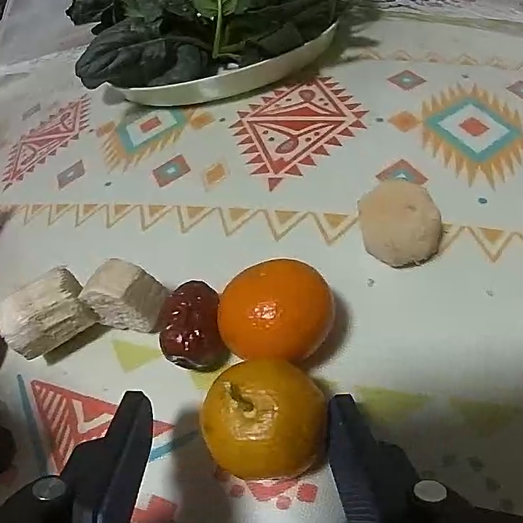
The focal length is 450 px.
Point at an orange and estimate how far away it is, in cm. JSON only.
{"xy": [276, 312], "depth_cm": 12.3}
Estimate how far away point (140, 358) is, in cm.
15.9
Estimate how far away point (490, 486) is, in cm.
10.2
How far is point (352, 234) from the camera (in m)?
0.168
